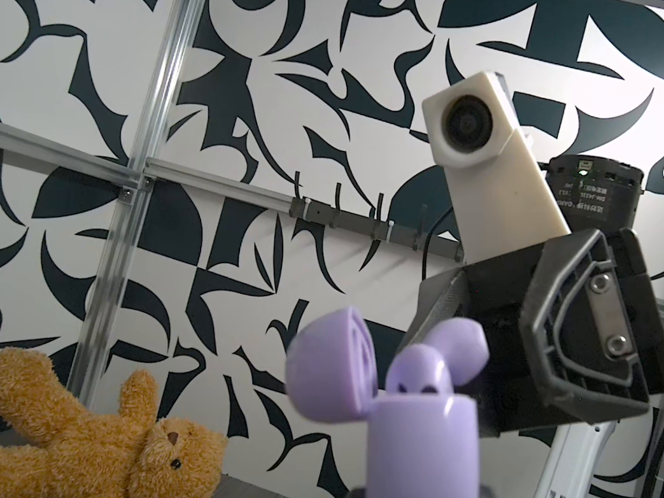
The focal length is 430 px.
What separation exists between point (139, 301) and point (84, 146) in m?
0.27

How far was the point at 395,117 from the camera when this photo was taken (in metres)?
0.79

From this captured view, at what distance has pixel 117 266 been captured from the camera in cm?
90.4

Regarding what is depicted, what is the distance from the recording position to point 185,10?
90.6 cm

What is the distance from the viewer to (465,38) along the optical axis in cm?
76.8

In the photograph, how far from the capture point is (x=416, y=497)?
0.07m

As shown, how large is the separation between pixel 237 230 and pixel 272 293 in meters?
0.13

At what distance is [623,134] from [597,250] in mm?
691

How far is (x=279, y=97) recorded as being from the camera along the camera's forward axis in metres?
0.86

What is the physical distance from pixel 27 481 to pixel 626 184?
677 mm

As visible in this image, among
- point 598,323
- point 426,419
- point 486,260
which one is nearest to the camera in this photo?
point 426,419

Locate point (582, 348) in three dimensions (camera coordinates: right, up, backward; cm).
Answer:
(9.2, -3.4, -14.1)

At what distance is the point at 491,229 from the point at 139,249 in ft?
2.80

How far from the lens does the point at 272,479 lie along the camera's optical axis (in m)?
0.79

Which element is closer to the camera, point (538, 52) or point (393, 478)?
point (393, 478)

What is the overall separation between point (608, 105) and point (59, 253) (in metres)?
0.97

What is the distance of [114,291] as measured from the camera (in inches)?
35.77

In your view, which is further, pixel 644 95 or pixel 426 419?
pixel 644 95

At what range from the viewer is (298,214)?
801mm

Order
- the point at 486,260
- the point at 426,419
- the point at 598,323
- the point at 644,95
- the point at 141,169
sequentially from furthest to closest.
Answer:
the point at 141,169 > the point at 644,95 > the point at 486,260 > the point at 598,323 > the point at 426,419

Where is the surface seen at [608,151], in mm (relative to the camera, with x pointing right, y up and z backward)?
(480, 160, -671)

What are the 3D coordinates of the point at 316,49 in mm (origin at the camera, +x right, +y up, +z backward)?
(-21, 351, -846)

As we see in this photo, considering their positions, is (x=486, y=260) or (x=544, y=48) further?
(x=544, y=48)
